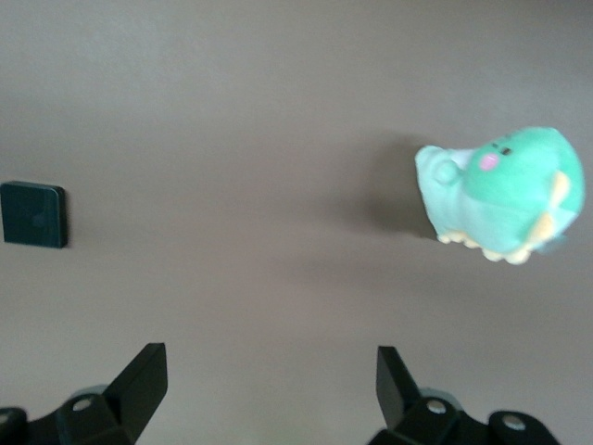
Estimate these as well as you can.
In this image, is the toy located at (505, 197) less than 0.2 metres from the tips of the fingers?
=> No
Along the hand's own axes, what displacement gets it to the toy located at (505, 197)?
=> 0.204 metres to the right, 0.065 metres up and 0.173 metres forward
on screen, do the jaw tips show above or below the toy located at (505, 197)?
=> Below
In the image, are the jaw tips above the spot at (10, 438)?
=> Yes
